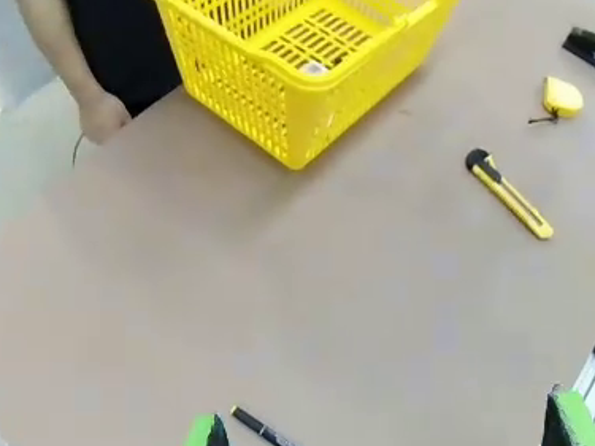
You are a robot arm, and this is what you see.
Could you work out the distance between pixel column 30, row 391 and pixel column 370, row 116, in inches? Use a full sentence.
A straight line from pixel column 30, row 391 to pixel column 370, row 116 would be 20.2 inches long.
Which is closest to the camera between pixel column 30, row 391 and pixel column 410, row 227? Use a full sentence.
Of pixel column 410, row 227 and pixel column 30, row 391, the one nearer the lens is pixel column 30, row 391.
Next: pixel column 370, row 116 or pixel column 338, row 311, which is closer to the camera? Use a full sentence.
Checking pixel column 370, row 116 against pixel column 338, row 311, the one with less depth is pixel column 338, row 311.
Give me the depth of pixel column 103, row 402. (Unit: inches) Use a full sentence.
The camera is separated from pixel column 103, row 402 by 20.2 inches.
